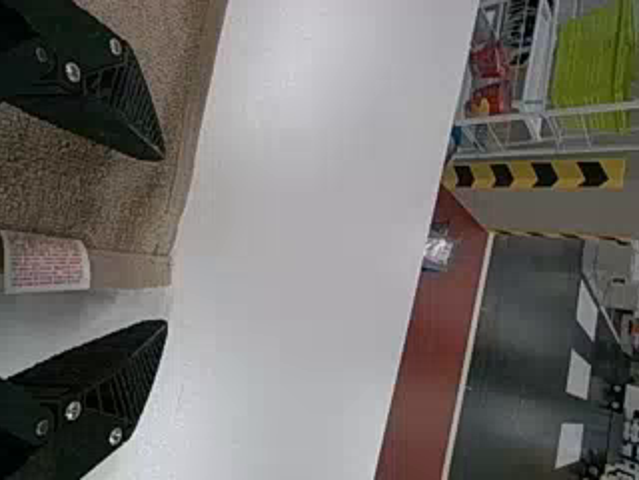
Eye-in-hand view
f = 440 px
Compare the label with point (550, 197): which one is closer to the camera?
the label
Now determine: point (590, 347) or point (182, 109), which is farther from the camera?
point (590, 347)
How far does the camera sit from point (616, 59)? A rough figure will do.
1215 mm
